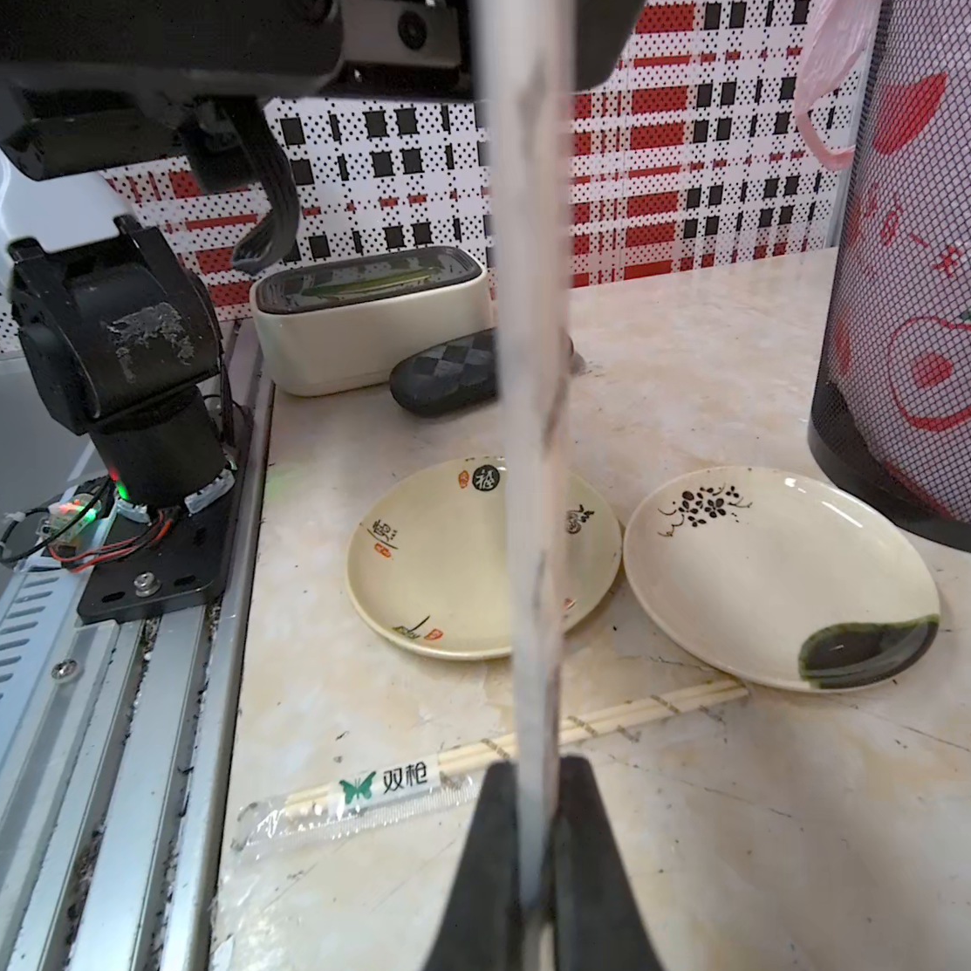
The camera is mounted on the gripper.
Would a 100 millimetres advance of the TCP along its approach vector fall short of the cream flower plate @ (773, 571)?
yep

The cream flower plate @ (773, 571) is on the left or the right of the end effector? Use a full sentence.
The cream flower plate @ (773, 571) is positioned to the gripper's right.

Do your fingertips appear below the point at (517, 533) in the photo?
Yep.

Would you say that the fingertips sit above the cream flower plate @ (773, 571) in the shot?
Nope.

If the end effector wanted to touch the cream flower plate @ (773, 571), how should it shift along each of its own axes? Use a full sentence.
Measured from the fingertips in the end effector's frame, the cream flower plate @ (773, 571) lies 131 millimetres right, 99 millimetres down and 206 millimetres forward.

